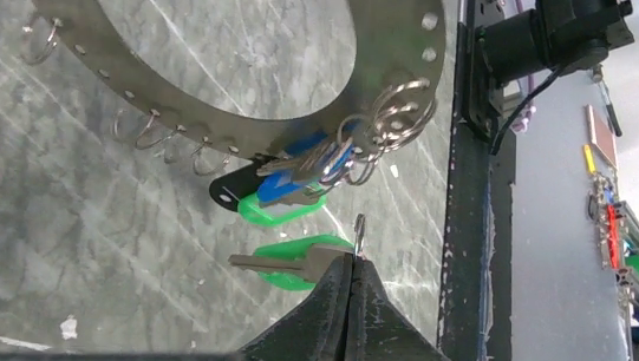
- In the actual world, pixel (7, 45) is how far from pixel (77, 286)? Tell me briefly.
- Measured in 3D, the distance from pixel (7, 45) to pixel (77, 286) is 0.098 meters.
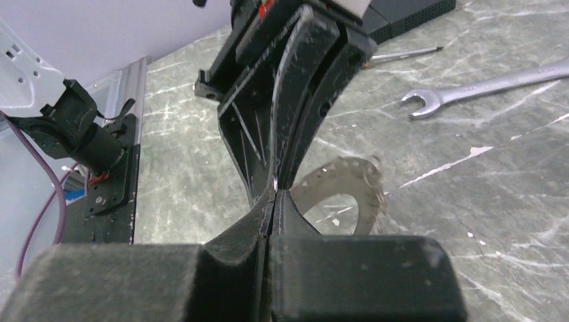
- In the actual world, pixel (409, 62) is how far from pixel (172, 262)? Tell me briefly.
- Measured in 3D, the distance from pixel (409, 62) to pixel (172, 262) is 0.427 meters.
